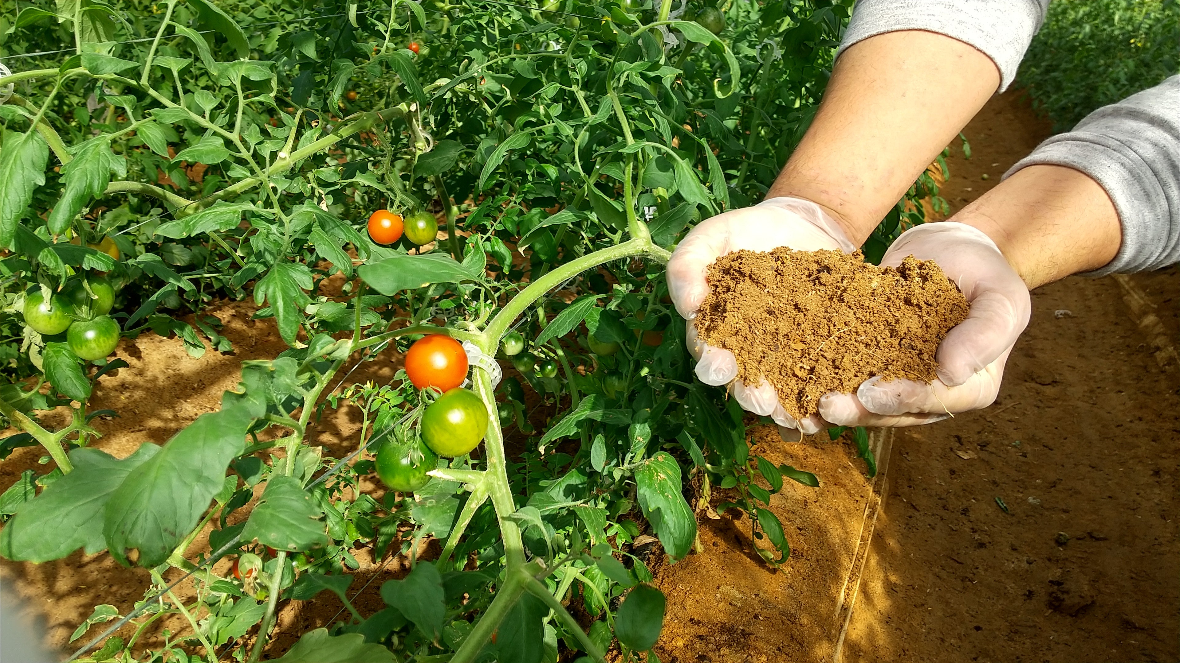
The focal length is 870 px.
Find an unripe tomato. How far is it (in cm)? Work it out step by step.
Position in the image: (454, 422)
Opposite edges: (431, 448), (478, 397)
Span in the image = √((478 - 431)² + (448 - 397)²) = 69 px
Physical span ≈ 3.8 cm
Distance = focal length × physical span / span in the image = 870 × 3.8 / 69 = 47.9 cm
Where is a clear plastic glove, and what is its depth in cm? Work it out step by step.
Position in the image: (753, 237)
Opposite edges: (729, 391), (762, 202)
Span in the image = √((762 - 729)² + (391 - 202)²) = 192 px
Physical span ≈ 13.5 cm
Distance = focal length × physical span / span in the image = 870 × 13.5 / 192 = 61.2 cm
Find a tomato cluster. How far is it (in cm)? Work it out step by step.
Position in the image: (77, 316)
Opposite edges: (25, 299), (119, 331)
Span in the image = √((119 - 25)² + (331 - 299)²) = 99 px
Physical span ≈ 6.9 cm
Distance = focal length × physical span / span in the image = 870 × 6.9 / 99 = 60.6 cm
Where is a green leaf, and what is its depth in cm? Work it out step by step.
Position in the image: (174, 486)
Opposite edges: (113, 556), (244, 407)
Span in the image = √((244 - 113)² + (556 - 407)²) = 198 px
Physical span ≈ 8.5 cm
Distance = focal length × physical span / span in the image = 870 × 8.5 / 198 = 37.3 cm
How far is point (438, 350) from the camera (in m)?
0.492
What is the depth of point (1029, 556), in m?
0.930
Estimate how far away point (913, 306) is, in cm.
57.2
